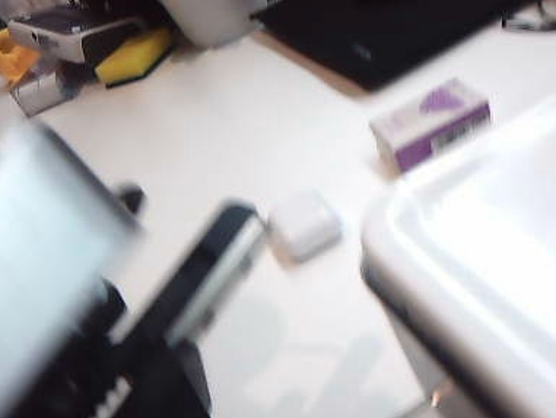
nearest pick (the spot at pixel x=514, y=50, the spot at pixel x=337, y=260): the spot at pixel x=337, y=260
the spot at pixel x=224, y=73 vs the spot at pixel x=473, y=92 depth delta: 37.3 cm
the spot at pixel x=60, y=320 distance from lens: 11.7 cm
